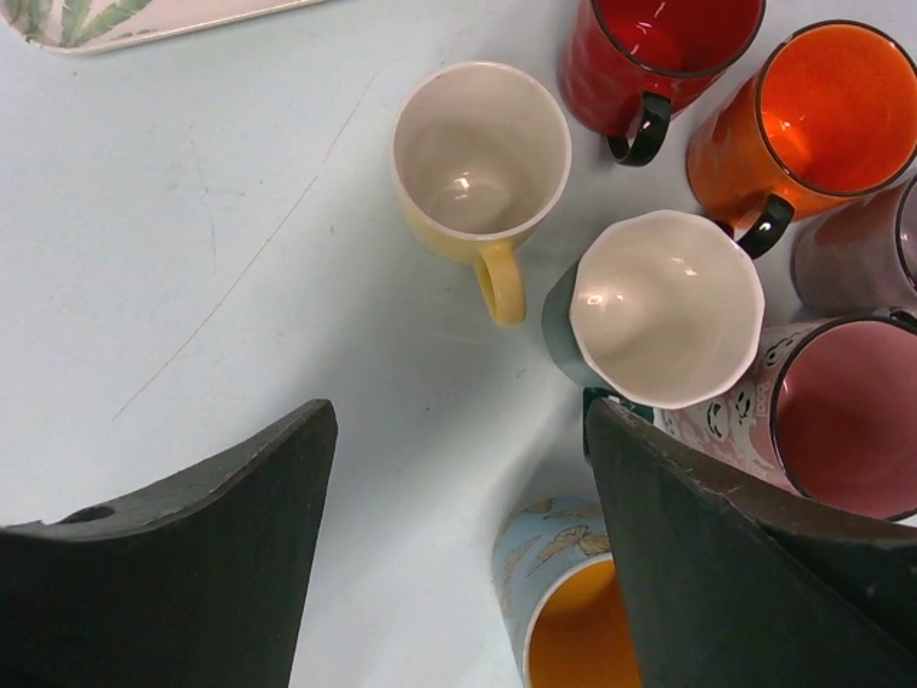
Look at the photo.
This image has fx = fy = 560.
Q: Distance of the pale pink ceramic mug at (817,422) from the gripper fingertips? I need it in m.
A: 0.256
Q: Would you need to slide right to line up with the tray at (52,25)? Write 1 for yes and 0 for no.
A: 0
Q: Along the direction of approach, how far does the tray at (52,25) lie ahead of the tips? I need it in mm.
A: 279
